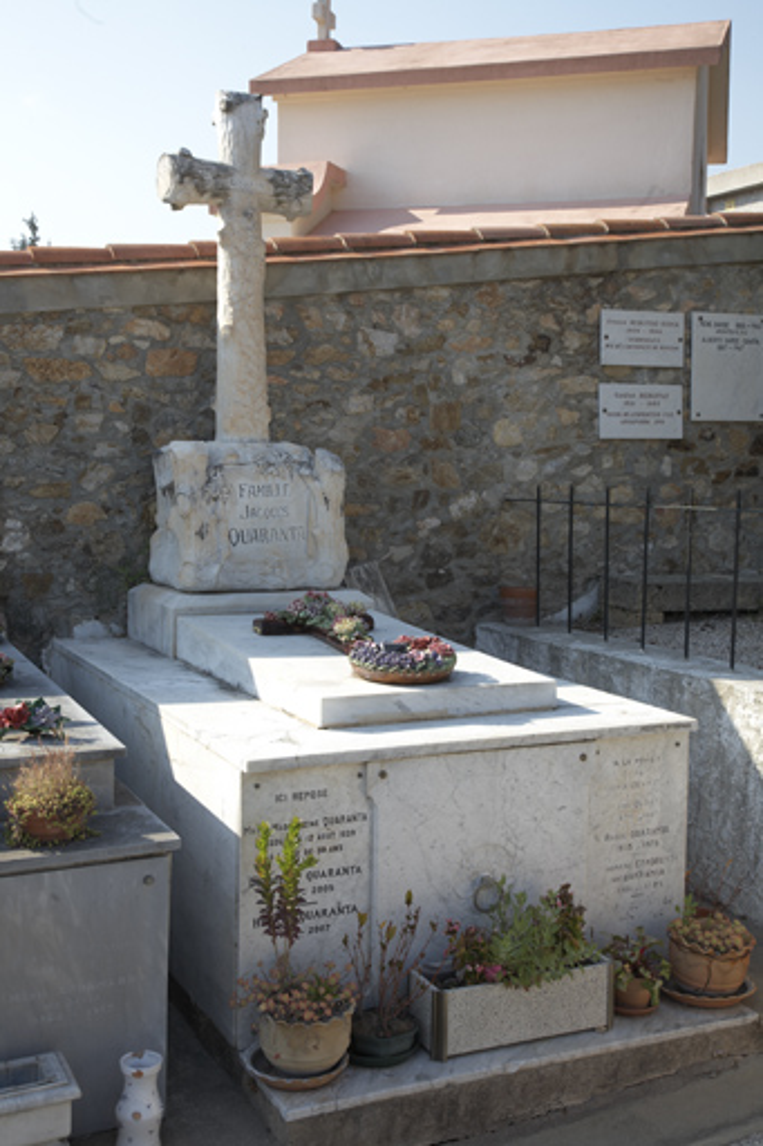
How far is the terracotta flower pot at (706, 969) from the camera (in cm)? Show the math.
Edges: (669, 961), (750, 961)
True size ≈ 31.1 cm
Apparent size = 750 - 669 = 81 px
Focal length ≈ 1190 px
Distance from the camera = focal length · true size / apparent size = 1190 · 31.1 / 81 = 456.9 cm
